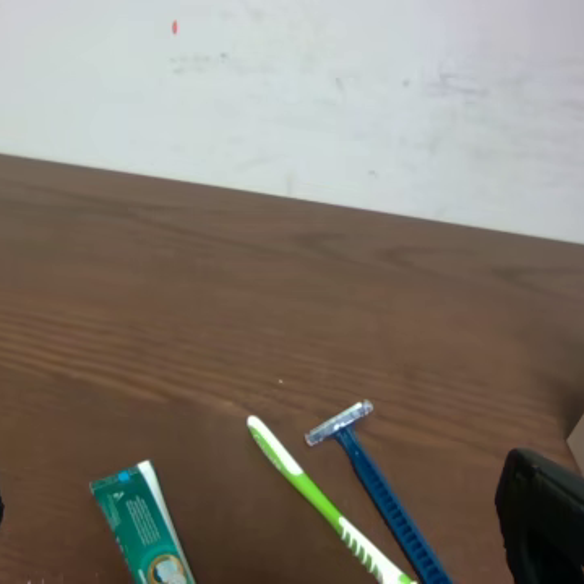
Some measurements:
Input: If the image is split into two equal columns numbered 0 and 1 from the right, which holds the green toothpaste tube, column 1 or column 0?
Output: Column 1
Input: A puck slides from the green toothpaste tube horizontally toward the left border of the image. Will it go over the image's central vertical line?
Output: No
